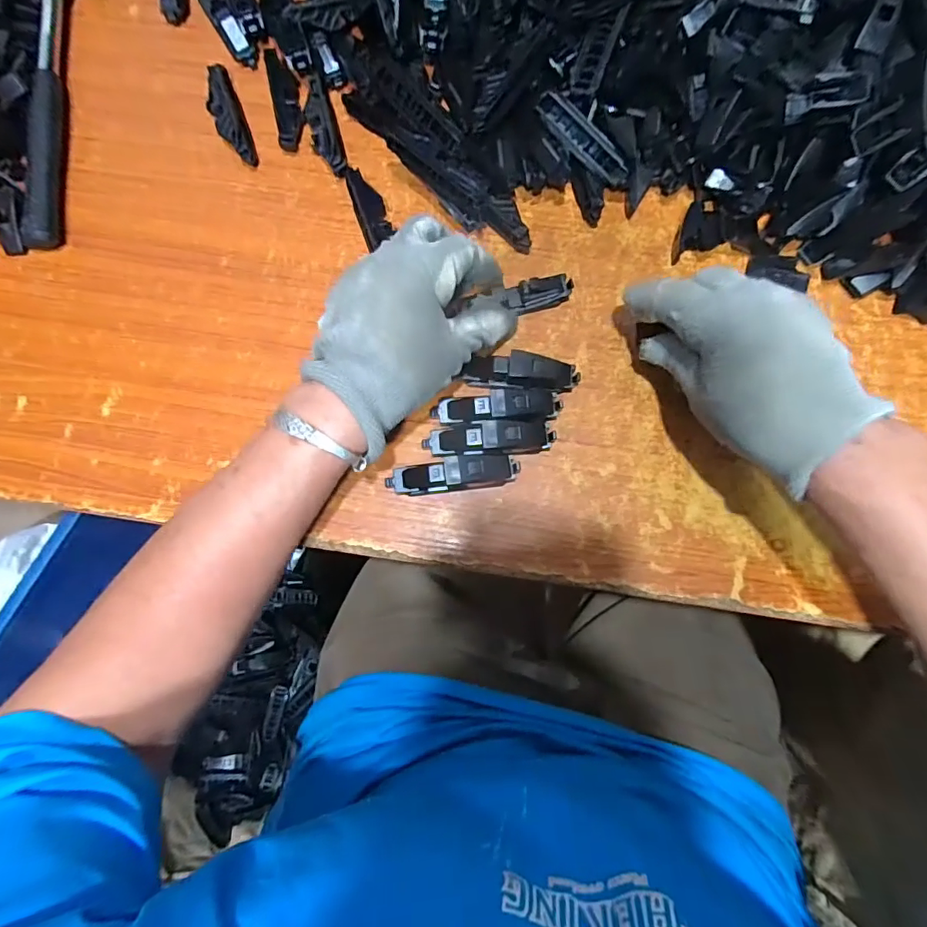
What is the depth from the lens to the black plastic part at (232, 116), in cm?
36.9
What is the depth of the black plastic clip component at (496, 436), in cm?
32.4
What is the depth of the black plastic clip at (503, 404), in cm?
32.7
